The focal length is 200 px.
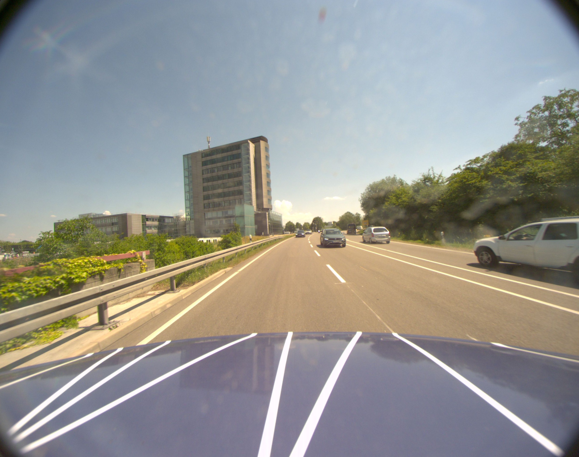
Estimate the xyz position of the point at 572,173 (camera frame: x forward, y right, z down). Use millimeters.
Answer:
(9353, 12984, -2625)

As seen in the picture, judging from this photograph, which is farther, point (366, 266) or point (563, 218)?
point (563, 218)

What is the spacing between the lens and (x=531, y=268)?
5751 mm

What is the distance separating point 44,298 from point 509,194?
74.5ft

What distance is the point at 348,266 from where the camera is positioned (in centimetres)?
874

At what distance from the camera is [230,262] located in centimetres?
1081

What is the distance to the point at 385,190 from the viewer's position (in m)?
40.7

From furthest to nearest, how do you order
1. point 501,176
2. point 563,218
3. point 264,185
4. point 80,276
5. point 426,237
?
point 264,185 > point 426,237 > point 501,176 > point 563,218 > point 80,276

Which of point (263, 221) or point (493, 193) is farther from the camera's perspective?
point (263, 221)

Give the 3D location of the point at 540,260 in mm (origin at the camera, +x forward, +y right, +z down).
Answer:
(5613, 6898, 831)

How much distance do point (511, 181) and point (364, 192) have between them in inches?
1190

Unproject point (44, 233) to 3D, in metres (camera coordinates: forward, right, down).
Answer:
(12.85, -15.54, 0.20)

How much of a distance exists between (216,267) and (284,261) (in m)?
3.69

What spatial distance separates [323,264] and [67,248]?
16.5m

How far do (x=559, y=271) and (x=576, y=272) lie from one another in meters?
0.32

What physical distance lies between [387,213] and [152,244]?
39136 mm

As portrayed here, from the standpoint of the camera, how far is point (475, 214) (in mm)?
16466

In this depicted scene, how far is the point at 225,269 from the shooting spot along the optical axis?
8.87 m

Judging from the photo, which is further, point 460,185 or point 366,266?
point 460,185

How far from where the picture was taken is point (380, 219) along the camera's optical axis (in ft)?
159

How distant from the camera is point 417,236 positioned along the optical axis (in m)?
21.5

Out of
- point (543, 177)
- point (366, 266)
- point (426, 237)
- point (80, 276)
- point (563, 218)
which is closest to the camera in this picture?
point (80, 276)

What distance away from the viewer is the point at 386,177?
143ft
